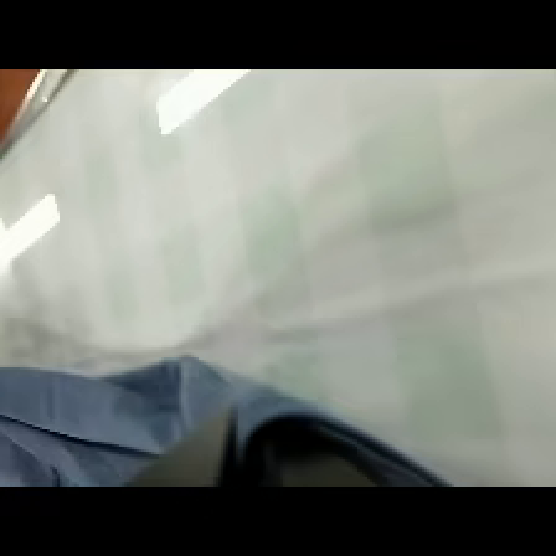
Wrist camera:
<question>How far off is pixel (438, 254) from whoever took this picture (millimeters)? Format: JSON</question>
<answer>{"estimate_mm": 209}</answer>
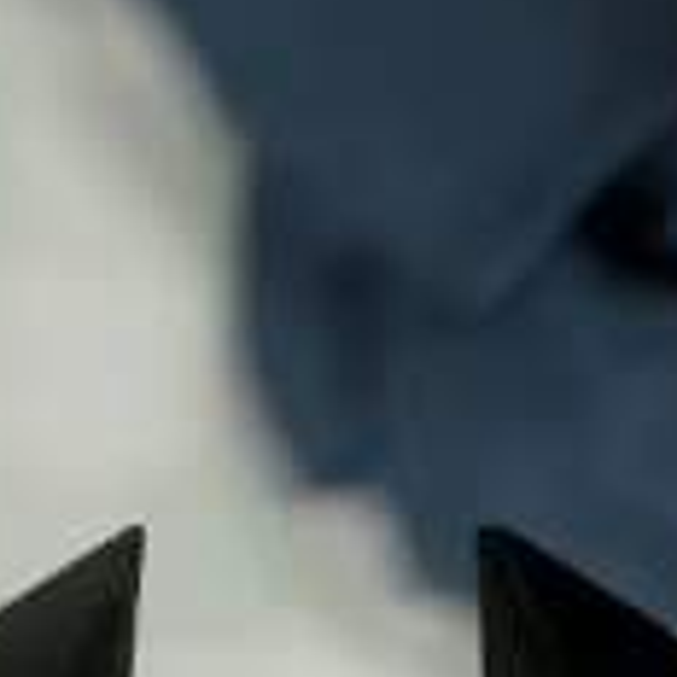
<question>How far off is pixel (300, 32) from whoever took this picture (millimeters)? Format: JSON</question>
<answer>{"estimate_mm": 296}</answer>
